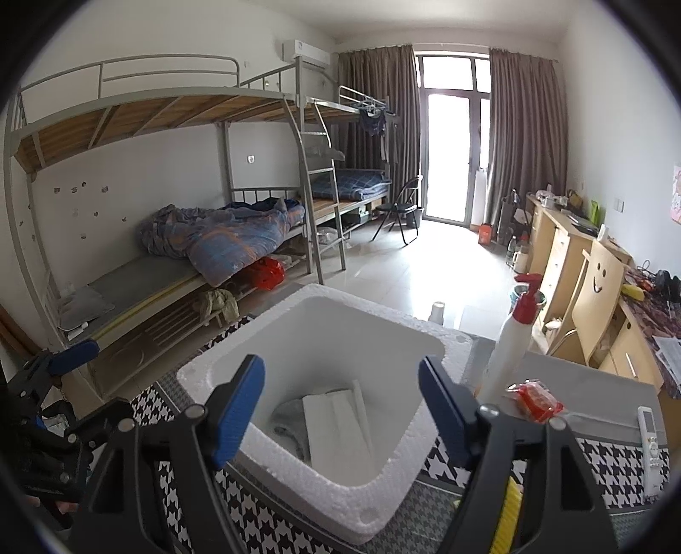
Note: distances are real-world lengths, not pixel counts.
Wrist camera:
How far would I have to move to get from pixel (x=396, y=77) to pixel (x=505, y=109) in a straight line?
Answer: approximately 1.54 m
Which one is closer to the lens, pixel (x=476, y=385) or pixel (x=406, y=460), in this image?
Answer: pixel (x=406, y=460)
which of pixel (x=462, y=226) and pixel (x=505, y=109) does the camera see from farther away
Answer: pixel (x=462, y=226)
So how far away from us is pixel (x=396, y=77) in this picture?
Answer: approximately 2.68 m
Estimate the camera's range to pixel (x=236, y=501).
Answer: approximately 0.20 m
